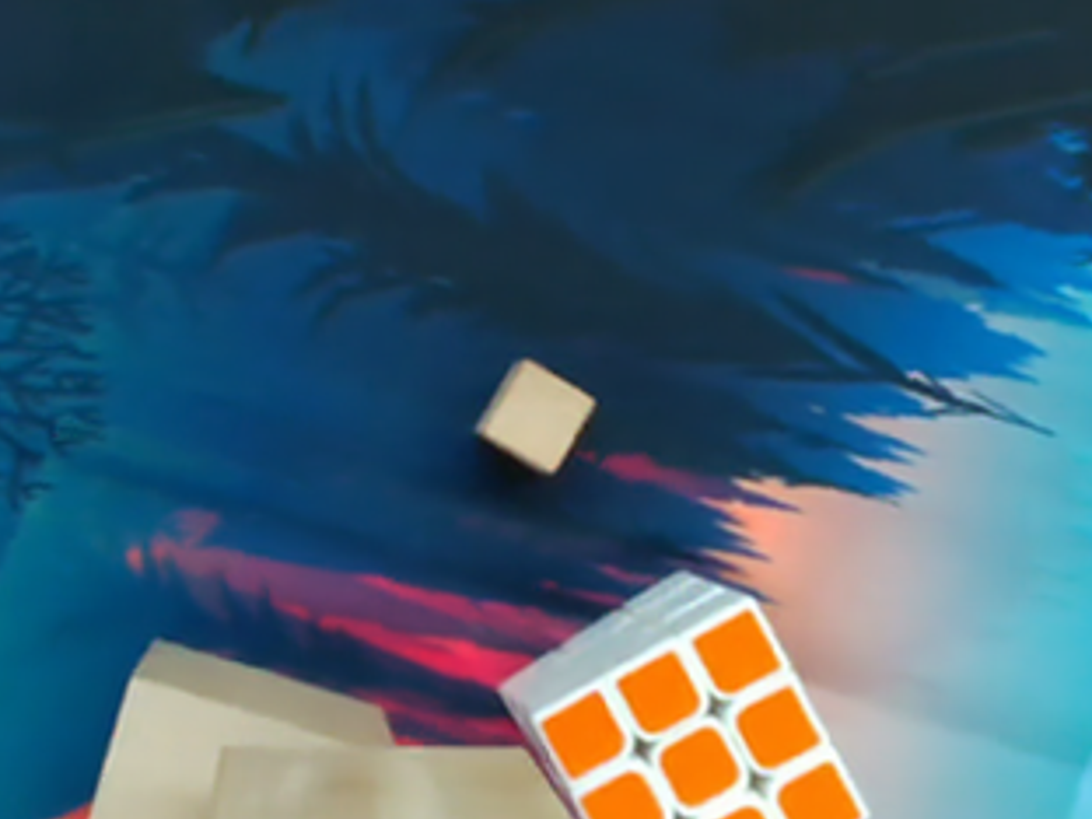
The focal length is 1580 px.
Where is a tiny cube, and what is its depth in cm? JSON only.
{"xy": [540, 411], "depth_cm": 37.2}
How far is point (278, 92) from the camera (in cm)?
38.6
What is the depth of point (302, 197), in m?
0.39
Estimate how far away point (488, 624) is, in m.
0.39
